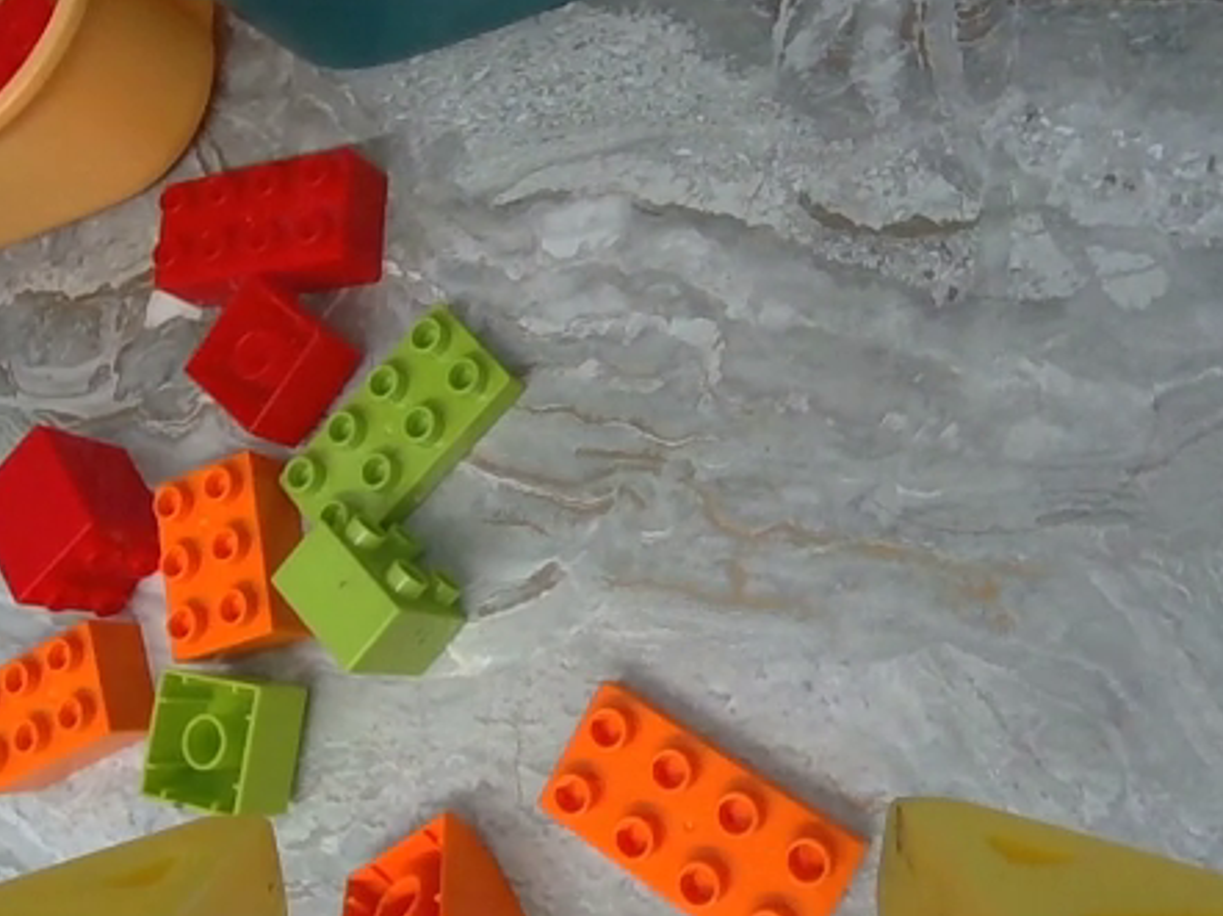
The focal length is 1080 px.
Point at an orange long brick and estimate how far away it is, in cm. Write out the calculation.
Position in the image: (701, 826)
Endpoints: (567, 748), (831, 915)
Apparent size = sqrt((831 - 567)^2 + (915 - 748)^2) = 312 px
Real size ≈ 6.3 cm
Distance = focal length * real size / apparent size = 1080 * 6.3 / 312 = 21.8 cm
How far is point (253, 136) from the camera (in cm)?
32.4
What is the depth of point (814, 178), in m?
0.251
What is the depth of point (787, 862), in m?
0.210
